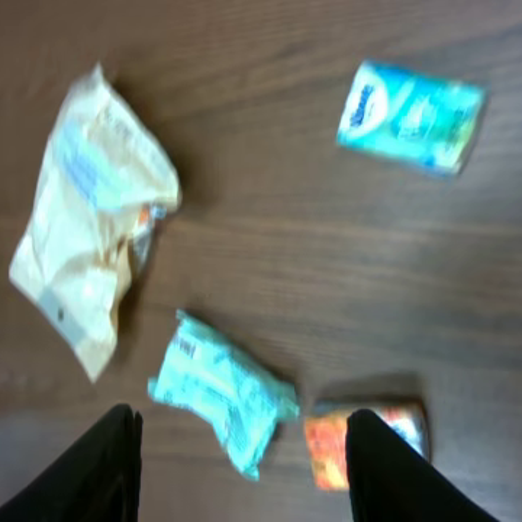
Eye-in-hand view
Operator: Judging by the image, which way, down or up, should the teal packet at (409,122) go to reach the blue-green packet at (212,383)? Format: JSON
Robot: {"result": "down"}
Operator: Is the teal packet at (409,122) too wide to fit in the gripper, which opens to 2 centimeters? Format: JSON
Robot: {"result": true}
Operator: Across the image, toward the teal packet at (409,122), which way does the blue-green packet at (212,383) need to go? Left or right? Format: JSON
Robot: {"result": "right"}
